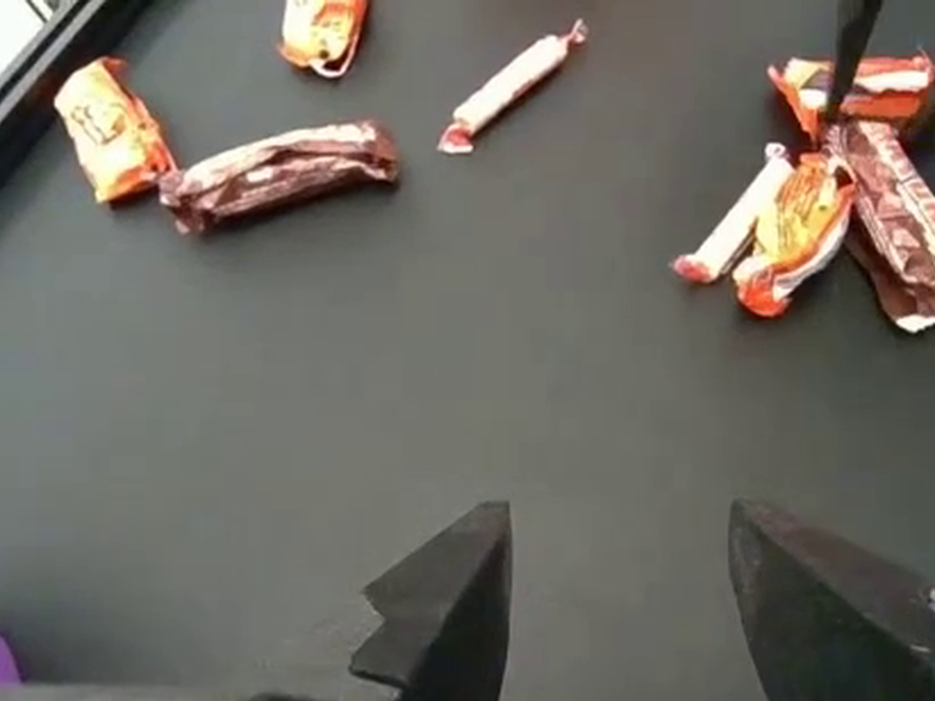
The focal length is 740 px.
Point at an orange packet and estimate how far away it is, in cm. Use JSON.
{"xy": [801, 226], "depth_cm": 27.9}
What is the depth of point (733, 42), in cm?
35.2
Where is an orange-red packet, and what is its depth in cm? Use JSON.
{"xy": [123, 155], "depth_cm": 31.8}
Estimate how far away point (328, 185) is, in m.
0.316
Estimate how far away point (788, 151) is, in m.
0.317
